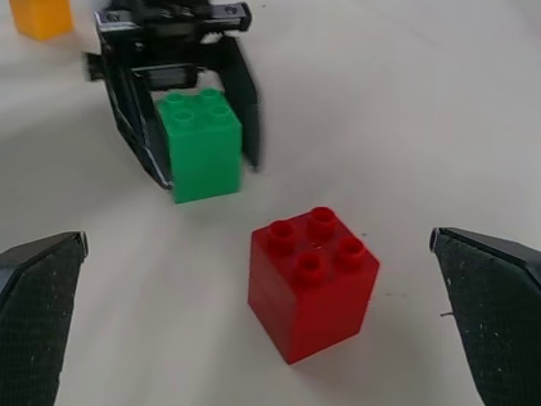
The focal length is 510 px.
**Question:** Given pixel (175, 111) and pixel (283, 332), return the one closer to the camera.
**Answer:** pixel (283, 332)

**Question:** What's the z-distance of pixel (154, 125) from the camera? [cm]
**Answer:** 23.2

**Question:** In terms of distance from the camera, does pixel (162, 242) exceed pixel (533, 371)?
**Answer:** Yes

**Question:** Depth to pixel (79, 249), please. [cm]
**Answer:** 9.6

